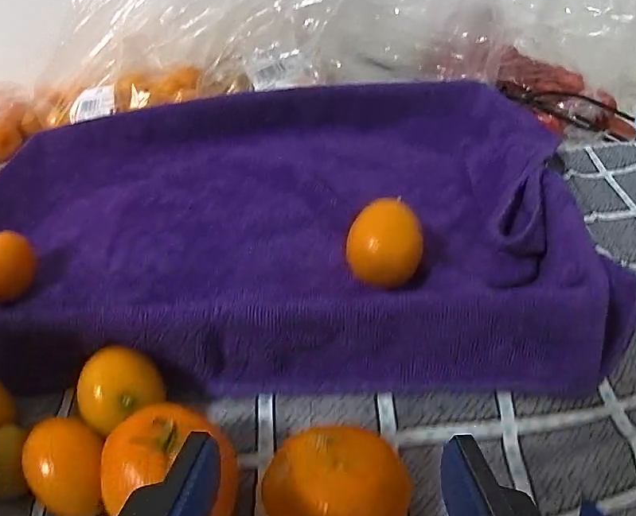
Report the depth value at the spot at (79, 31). About 366 mm.
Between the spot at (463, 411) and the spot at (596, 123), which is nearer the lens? The spot at (463, 411).
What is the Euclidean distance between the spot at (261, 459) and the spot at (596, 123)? About 323 mm.
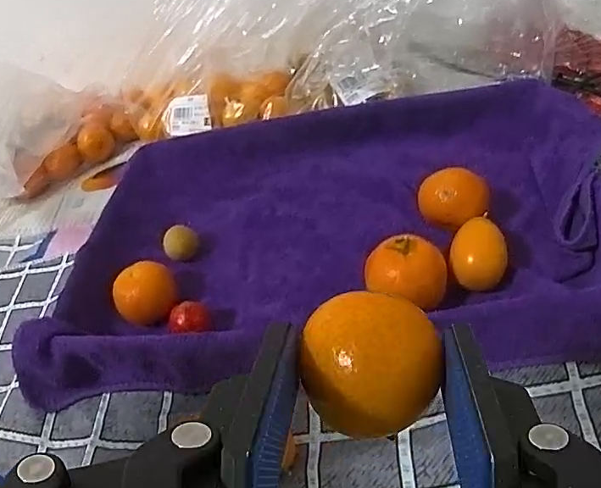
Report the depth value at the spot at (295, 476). About 227 mm.
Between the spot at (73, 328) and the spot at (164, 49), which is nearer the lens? The spot at (73, 328).
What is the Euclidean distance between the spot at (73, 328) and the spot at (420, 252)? About 205 mm.
